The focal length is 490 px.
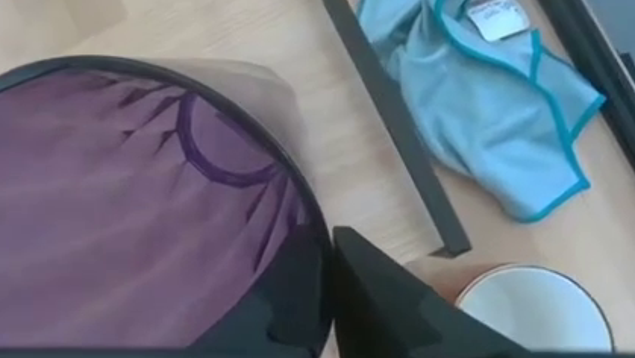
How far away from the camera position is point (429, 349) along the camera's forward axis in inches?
2.45

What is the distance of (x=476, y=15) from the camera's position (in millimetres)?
433

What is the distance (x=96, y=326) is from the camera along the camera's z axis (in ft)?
0.42

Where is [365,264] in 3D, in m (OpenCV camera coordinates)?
(0.008, 0.015, 0.090)

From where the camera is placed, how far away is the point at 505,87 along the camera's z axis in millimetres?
411

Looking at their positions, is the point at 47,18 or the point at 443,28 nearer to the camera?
the point at 443,28

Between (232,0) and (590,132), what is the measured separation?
0.32 meters

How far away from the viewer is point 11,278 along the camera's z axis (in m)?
0.12

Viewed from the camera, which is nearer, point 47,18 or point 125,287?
point 125,287

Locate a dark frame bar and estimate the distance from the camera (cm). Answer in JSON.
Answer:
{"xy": [375, 91], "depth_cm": 25.7}

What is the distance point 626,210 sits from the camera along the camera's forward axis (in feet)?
1.40

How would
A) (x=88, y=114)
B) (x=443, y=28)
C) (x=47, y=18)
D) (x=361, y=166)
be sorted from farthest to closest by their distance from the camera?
(x=47, y=18) > (x=443, y=28) > (x=361, y=166) > (x=88, y=114)

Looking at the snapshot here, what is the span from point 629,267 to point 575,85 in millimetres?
154

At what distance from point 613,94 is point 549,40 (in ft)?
0.23

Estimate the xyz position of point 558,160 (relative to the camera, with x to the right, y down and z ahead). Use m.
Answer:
(0.195, -0.015, 0.419)

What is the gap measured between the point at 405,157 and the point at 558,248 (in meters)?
0.24

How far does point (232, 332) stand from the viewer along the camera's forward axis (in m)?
0.06

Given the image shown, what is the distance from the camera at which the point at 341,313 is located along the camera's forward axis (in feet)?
0.30
